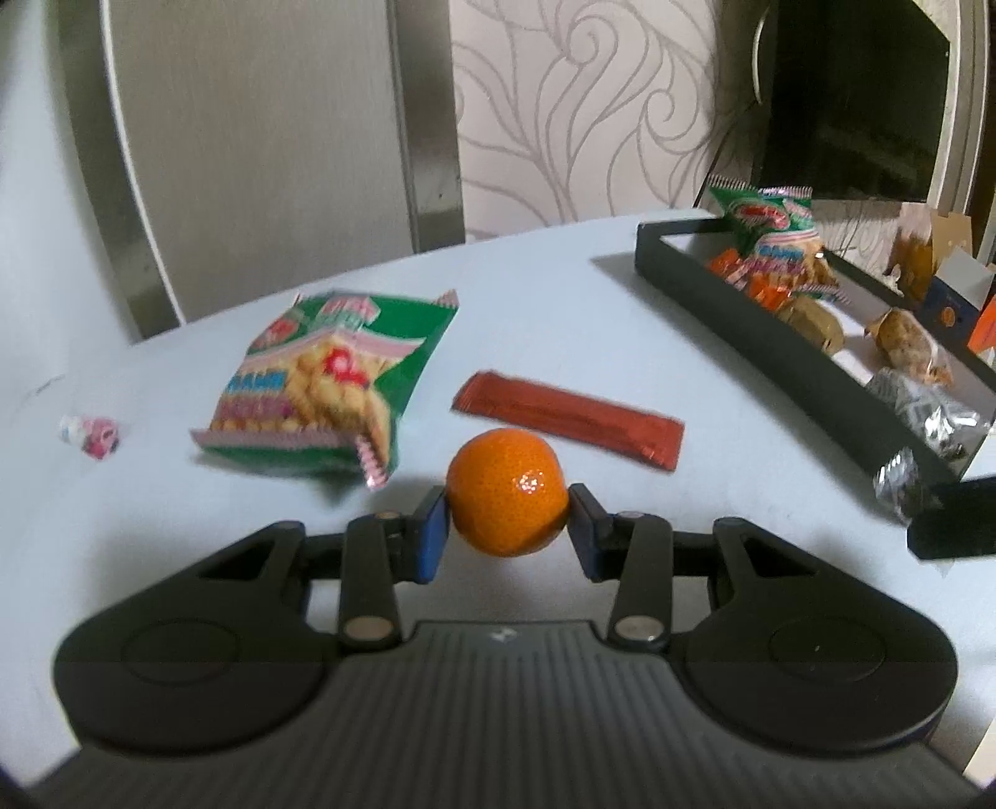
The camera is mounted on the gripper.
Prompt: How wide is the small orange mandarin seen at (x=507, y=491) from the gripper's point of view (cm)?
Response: 3.4 centimeters

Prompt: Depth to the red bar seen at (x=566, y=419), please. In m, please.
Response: 0.227 meters

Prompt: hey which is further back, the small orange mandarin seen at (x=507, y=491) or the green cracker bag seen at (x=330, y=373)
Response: The green cracker bag

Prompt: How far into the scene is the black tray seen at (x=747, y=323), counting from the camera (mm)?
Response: 265 millimeters

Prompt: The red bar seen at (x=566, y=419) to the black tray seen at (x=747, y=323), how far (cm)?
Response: 14.1 centimeters

